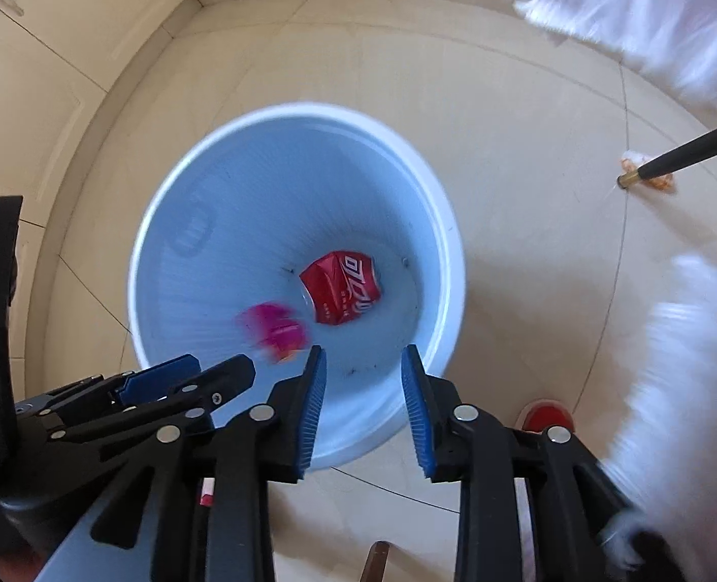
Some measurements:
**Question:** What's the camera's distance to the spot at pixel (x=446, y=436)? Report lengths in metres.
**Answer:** Approx. 0.075 m

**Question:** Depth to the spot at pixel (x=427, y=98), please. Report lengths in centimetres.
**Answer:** Approx. 43.7 cm

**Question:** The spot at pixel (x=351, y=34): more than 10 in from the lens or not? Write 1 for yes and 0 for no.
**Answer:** 1

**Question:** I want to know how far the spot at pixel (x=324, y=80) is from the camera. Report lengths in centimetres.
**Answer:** Approx. 47.9 cm

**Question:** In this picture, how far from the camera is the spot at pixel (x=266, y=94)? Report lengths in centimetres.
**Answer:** Approx. 50.1 cm

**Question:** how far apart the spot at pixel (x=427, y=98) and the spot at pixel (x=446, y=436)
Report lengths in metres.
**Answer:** Approx. 0.515 m

